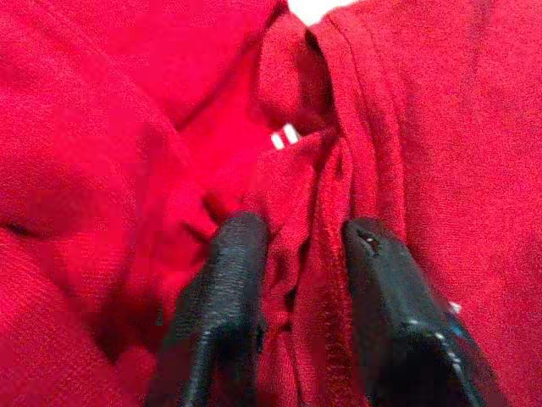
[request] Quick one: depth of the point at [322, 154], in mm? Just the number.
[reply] 110
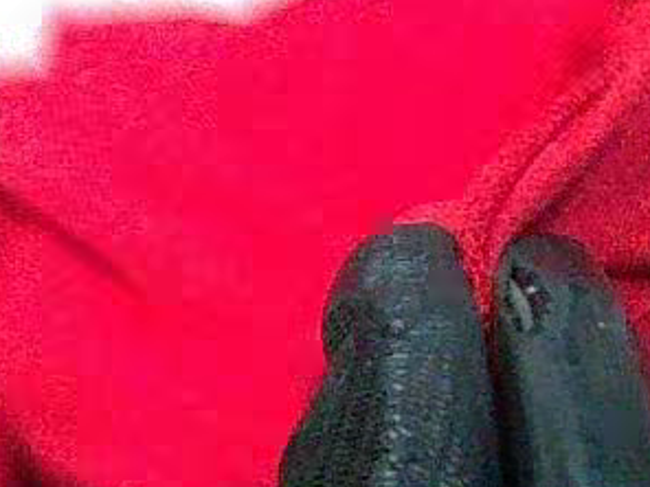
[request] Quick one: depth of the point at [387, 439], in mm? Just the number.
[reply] 62
